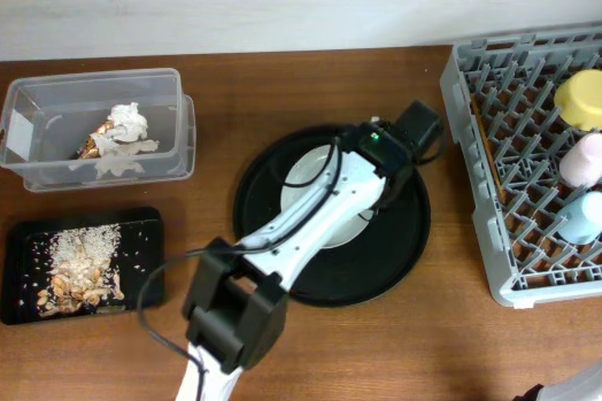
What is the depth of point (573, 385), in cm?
61.4
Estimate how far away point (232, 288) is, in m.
0.550
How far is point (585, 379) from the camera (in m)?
0.590
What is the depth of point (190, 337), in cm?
54.5
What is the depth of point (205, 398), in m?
0.590
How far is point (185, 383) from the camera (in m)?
0.600
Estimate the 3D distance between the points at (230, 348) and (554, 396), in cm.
41.1
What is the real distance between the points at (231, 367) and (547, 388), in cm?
41.5
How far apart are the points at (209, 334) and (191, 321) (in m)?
0.025
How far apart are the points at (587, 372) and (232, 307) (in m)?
0.404
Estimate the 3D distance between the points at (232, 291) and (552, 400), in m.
0.421
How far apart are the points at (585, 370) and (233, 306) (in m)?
0.406
